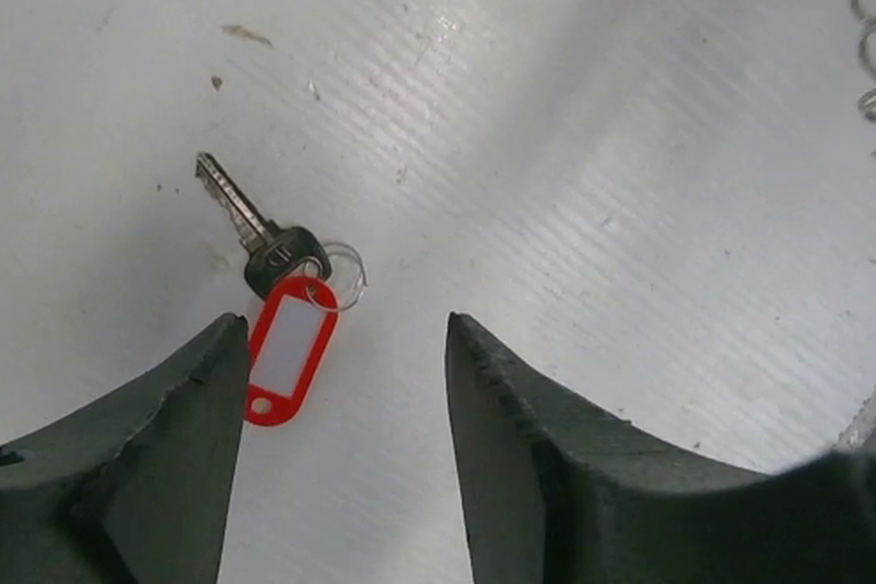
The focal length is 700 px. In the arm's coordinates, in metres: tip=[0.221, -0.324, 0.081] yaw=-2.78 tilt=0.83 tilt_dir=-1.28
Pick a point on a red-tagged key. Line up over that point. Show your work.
Red-tagged key: pixel (291, 337)
Going straight down, the gripper lands at: (335, 292)
Error right in the image: about -0.014 m
Error up in the image: about -0.014 m
Image right, in the arm's axes = (cos(yaw), sin(yaw)) = (cos(-2.78), sin(-2.78)) = (-0.935, -0.354)
Image up, in the arm's axes = (-sin(yaw), cos(yaw)) = (0.354, -0.935)
Move = error right * image right + error up * image up = -0.014 * (-0.935, -0.354) + (-0.014) * (0.354, -0.935) = (0.008, 0.018) m
Target = tip + move = (0.221, -0.324) + (0.008, 0.018) = (0.229, -0.306) m
Length of the move = sqrt(0.008^2 + 0.018^2) = 0.01970 m
Lined up already (within 0.02 m)? 0.01970 < 0.02, so yes
